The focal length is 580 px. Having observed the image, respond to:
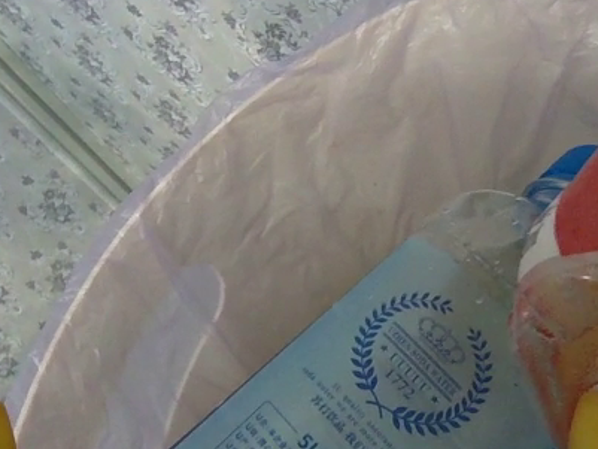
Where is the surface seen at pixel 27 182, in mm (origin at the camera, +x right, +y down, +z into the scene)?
(-304, -47, 641)

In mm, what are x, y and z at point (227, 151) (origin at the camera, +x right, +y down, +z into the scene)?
(-25, -26, 205)

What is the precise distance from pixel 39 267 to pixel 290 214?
0.544m

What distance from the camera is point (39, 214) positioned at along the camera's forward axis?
65.8 cm

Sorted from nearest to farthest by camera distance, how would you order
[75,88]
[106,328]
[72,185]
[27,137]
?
1. [106,328]
2. [75,88]
3. [27,137]
4. [72,185]

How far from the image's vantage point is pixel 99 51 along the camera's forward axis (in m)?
0.485

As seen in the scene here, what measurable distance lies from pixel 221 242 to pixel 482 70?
106mm

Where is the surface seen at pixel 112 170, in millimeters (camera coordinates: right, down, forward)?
(-224, -65, 694)

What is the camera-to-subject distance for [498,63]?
19.0cm

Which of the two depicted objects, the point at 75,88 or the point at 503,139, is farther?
the point at 75,88

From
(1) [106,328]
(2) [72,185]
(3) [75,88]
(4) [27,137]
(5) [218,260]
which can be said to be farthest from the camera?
(2) [72,185]

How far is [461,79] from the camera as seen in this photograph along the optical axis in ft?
0.644

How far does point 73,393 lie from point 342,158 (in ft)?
0.387

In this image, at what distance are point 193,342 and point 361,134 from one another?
0.094m

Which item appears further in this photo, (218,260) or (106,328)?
(218,260)

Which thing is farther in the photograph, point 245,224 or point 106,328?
point 245,224

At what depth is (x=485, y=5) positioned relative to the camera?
18.6 cm

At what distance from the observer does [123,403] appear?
0.179 m

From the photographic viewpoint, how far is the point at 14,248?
64.2 cm

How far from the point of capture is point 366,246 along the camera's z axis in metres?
0.235

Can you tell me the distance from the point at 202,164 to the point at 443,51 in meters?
0.090

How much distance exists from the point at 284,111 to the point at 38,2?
1.191ft

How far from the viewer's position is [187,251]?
199 mm
